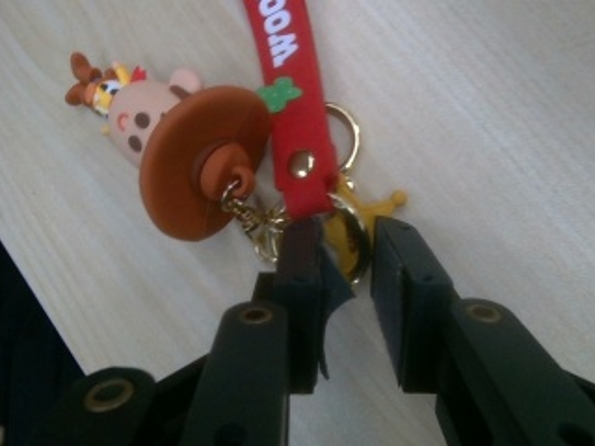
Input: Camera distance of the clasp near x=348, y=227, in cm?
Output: 9.9 cm
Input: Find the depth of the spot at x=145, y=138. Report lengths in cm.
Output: 9.9 cm
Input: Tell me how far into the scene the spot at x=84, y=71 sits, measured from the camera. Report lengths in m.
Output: 0.124 m
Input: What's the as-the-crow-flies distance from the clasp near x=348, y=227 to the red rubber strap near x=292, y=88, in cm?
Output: 4.2 cm
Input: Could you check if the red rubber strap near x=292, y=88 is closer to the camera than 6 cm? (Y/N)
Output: N
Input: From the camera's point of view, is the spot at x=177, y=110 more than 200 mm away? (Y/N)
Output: N
